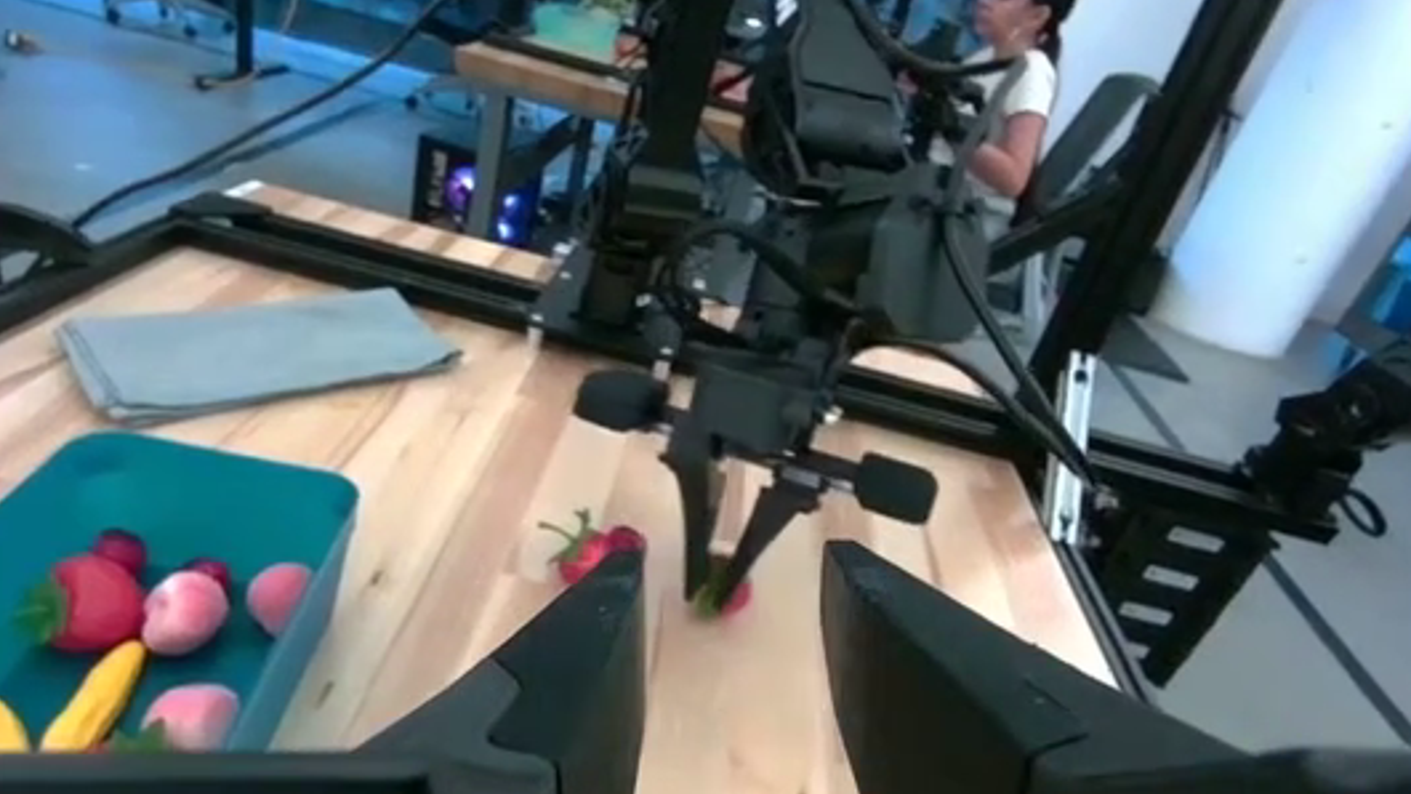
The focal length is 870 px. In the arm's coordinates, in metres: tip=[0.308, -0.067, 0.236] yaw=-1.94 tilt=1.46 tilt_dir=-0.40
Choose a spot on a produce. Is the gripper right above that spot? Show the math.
Produce: at (83, 611)
Spot straight below the gripper: below the picture
Error right in the picture ≈ -0.190 m
Error up in the picture ≈ 0.185 m
Picture right, in the arm's axes = (cos(yaw), sin(yaw)) = (cos(-1.94), sin(-1.94)) = (-0.361, -0.933)
Picture up, in the arm's axes = (-sin(yaw), cos(yaw)) = (0.933, -0.361)
Move = error right * picture right + error up * picture up = -0.190 * (-0.361, -0.933) + 0.185 * (0.933, -0.361) = (0.241, 0.110) m
Goal = tip + move = (0.308, -0.067) + (0.241, 0.110) = (0.549, 0.043) m
Length of the move = sqrt(0.241^2 + 0.110^2) = 0.265 m
Lined up (within 0.02 m)? 0.265 >= 0.02, so no
